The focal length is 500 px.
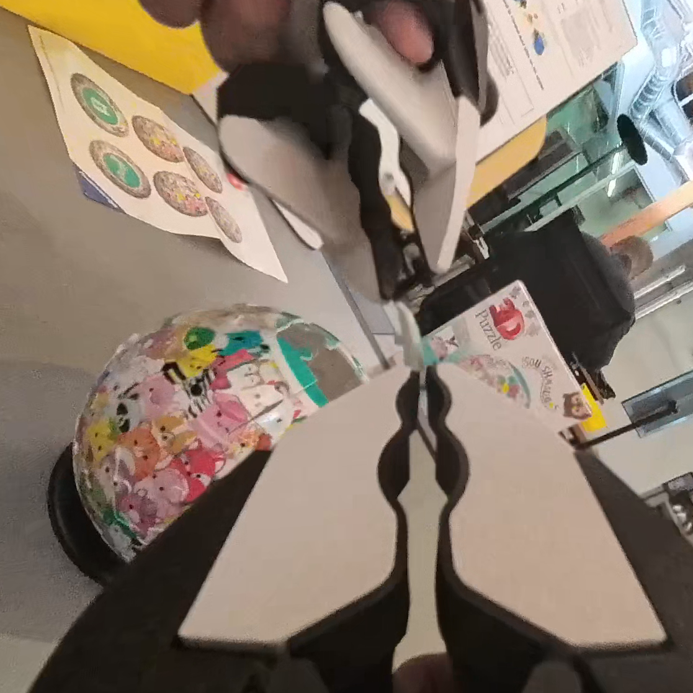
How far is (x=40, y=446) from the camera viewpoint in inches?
9.61

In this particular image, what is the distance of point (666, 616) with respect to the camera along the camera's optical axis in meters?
0.056

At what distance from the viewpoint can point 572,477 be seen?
8.1 cm

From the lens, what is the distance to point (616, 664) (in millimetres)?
51

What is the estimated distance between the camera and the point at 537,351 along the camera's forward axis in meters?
0.589

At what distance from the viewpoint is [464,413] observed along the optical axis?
0.334 ft

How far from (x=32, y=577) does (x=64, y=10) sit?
39.7cm

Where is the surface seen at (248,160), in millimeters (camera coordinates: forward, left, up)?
(168, 27, 54)

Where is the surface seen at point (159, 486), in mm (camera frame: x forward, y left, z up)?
(178, 61, -50)

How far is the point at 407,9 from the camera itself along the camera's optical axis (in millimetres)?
157

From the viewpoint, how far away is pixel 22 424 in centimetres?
24.5

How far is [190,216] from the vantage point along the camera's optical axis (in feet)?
1.470

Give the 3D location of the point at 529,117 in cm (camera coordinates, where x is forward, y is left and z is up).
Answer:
(59.9, -22.4, 26.4)
